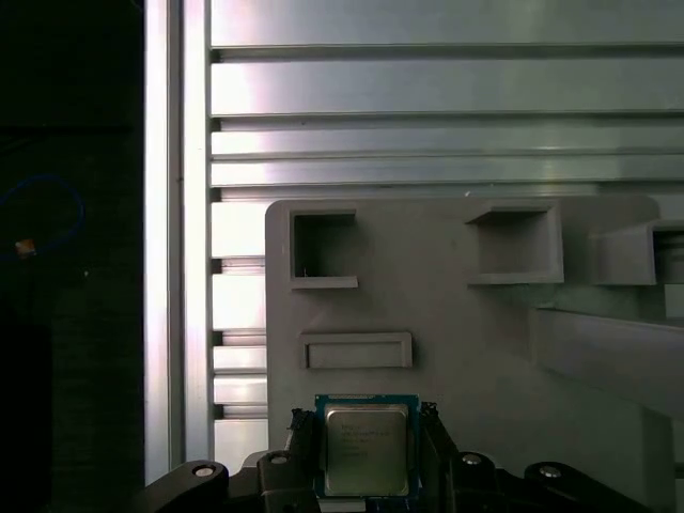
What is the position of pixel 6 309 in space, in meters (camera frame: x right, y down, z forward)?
(-0.862, 0.123, 1.074)

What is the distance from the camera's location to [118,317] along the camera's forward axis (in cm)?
107.9

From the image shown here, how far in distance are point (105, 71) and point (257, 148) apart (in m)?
1.136

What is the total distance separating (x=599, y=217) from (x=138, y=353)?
110.3cm

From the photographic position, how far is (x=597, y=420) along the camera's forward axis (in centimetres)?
22.6

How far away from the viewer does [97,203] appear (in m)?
1.098

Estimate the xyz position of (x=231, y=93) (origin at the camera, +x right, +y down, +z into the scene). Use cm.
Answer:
(-6.3, -9.5, 23.8)

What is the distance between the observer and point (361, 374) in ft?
0.738

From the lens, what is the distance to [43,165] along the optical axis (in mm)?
1101

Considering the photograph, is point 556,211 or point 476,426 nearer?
point 556,211

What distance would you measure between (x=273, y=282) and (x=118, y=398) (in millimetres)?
1049

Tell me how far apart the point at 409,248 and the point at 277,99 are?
112 mm

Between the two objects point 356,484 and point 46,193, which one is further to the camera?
point 46,193

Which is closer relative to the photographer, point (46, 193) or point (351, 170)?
point (351, 170)

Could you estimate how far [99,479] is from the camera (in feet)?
3.466

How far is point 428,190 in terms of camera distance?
0.781 ft

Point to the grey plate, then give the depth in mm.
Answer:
[480, 354], 226 mm

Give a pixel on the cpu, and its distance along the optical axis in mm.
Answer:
(364, 453), 139 mm

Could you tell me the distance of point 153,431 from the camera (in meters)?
0.229
